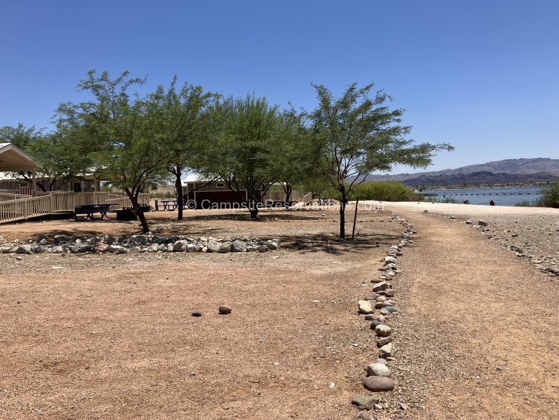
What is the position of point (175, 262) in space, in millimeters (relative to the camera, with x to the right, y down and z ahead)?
(-2381, 1202, 9531)

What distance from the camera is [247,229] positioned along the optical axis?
58.3 ft

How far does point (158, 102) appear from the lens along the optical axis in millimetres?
17547

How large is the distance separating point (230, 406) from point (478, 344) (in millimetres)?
2811

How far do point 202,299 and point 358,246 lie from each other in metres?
7.17

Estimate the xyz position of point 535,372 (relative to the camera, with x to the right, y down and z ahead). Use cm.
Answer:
(233, 148, 381)

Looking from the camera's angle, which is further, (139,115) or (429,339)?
(139,115)

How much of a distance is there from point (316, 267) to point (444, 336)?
454 cm

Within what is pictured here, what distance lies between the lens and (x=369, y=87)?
13.5m

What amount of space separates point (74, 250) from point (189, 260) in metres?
3.60

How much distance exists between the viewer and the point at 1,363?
395cm

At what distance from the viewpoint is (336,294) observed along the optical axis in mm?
6688

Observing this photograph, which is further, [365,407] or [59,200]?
[59,200]

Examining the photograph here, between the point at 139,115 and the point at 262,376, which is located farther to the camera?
the point at 139,115

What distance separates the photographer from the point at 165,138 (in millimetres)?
14266

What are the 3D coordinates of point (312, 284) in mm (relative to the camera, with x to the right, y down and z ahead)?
(583, 1307, 7348)

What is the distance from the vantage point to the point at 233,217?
24.6m

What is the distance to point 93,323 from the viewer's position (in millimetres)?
5105

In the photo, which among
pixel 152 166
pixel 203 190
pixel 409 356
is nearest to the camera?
pixel 409 356

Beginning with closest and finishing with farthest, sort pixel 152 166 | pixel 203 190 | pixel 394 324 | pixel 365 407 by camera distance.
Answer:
pixel 365 407, pixel 394 324, pixel 152 166, pixel 203 190

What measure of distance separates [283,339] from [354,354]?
0.83 m

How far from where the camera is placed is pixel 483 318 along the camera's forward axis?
5.39m

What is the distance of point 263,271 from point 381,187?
4267 centimetres
